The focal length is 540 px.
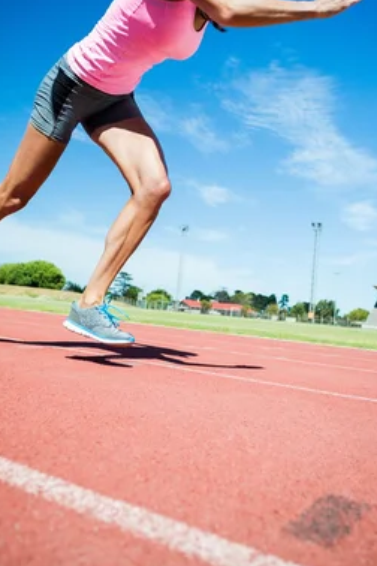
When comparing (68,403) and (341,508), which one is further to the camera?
(68,403)

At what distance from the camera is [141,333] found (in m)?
9.57

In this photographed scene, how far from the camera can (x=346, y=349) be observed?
1081 centimetres

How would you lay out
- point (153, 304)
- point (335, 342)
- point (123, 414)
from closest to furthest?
point (123, 414)
point (335, 342)
point (153, 304)

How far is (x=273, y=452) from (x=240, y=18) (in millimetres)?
1949

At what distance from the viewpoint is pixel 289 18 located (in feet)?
8.36

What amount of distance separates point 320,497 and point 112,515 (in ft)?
1.83

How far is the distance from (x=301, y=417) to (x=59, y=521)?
1.60 meters

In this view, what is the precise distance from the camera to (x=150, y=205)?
360 cm

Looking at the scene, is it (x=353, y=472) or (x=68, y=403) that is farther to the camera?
(x=68, y=403)

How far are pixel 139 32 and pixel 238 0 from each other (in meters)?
0.84

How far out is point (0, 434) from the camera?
1760 millimetres

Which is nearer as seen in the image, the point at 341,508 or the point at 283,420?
the point at 341,508

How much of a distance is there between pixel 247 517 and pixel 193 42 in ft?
9.43

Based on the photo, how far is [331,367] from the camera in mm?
5841

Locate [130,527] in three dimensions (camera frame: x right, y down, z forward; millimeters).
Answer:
(-119, 506, 1156)

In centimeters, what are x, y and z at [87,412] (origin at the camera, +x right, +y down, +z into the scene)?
(-40, 50, 215)

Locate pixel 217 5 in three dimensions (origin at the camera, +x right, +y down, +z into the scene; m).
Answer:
(0.14, -1.34, 2.55)

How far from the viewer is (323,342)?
12652 millimetres

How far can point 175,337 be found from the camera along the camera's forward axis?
9005 mm

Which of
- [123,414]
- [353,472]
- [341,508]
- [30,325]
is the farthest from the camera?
[30,325]

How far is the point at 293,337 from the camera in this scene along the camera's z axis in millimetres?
14031

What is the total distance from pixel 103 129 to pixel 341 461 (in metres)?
2.85
